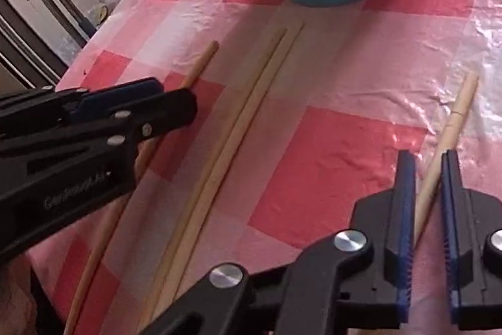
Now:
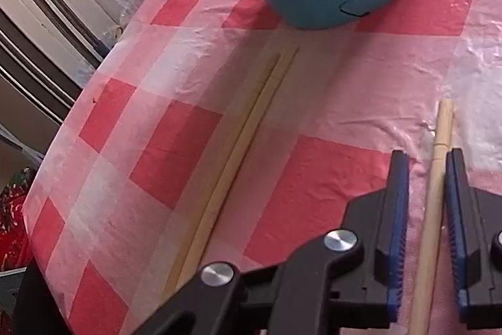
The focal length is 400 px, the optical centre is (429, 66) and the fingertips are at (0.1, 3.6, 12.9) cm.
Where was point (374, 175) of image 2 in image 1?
[387, 145]
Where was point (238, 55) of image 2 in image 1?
[241, 29]
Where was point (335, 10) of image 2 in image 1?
out of view
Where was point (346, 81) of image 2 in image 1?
[354, 56]
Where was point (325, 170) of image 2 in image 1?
[335, 140]
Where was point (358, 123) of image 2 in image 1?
[368, 95]
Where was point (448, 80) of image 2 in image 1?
[458, 57]
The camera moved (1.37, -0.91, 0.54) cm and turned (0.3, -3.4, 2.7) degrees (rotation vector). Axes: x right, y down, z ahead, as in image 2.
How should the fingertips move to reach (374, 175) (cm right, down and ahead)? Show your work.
In image 1: (387, 145)
Lens distortion: small
With the camera's turn undone = (387, 145) rotated by (-0.3, 3.4, -2.7) degrees = (415, 148)
Parallax in x = 415 − 374 = 41 px
Pixels from centre = 415 − 429 = -14 px
Depth = (focal length × move right − pixels from centre × move ahead) ÷ parallax = (400 × 1.37 − (-14) × 0.54) ÷ 41 = (548 − (-7.56)) ÷ 41 = 555.56 ÷ 41 = 13.6 cm
Right of the camera = (x − centre x) × depth ÷ focal length = (374 − 429) × 13.6 ÷ 400 = -1.9 cm
Down from the camera = (y − centre y) × depth ÷ focal length = (175 − 66) × 13.6 ÷ 400 = 3.7 cm
Offset = (right, down, depth) − fingertips = (-1.9, 3.7, 13.6) − (0.1, 3.6, 12.9) = (-2.0, 0.1, 0.7) cm
Between the fingers? maybe
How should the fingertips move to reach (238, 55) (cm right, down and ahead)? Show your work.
In image 1: (241, 29)
Lens distortion: noticeable, but triangulation still works here
With the camera's turn undone = (241, 29) rotated by (-0.3, 3.4, -2.7) degrees = (268, 40)
Parallax in x = 268 − 238 = 30 px
Pixels from centre = 268 − 429 = -161 px
Depth = (focal length × move right − pixels from centre × move ahead) ÷ parallax = (400 × 1.37 − (-161) × 0.54) ÷ 30 = (548 − (-86.94)) ÷ 30 = 634.94 ÷ 30 = 21.2 cm
Right of the camera ≈ -11.0 cm
Down from the camera ≈ -0.6 cm
Offset = (right, down, depth) − fingertips = (-11.0, -0.6, 21.2) − (0.1, 3.6, 12.9) = (-11.1, -4.2, 8.3) cm
Between the fingers? no
